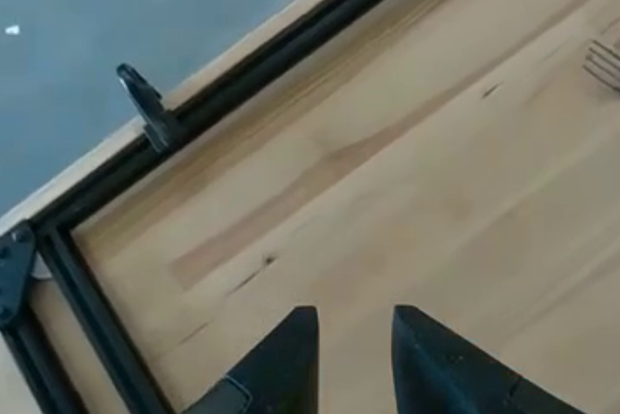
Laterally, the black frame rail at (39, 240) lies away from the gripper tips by 21.4 centimeters left.
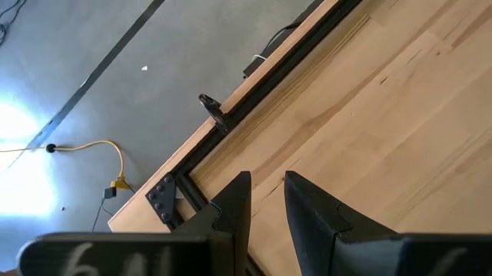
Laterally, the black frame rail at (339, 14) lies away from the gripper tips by 12.6 centimeters right.
